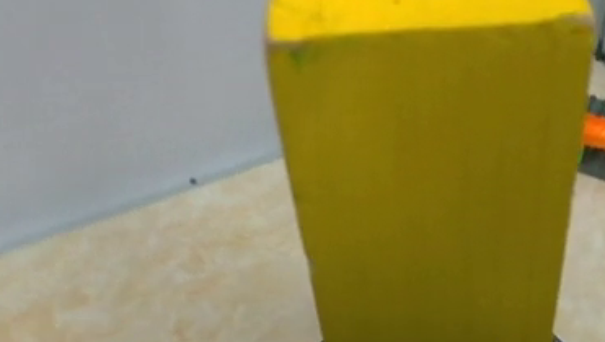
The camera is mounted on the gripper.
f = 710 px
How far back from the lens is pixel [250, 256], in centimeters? 63.5 cm
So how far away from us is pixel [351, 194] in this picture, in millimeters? 56 mm
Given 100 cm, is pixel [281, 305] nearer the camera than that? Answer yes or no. yes
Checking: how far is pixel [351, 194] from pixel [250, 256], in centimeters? 58.5 cm
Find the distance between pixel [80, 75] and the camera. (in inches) 25.1 in
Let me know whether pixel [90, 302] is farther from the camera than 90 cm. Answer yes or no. no
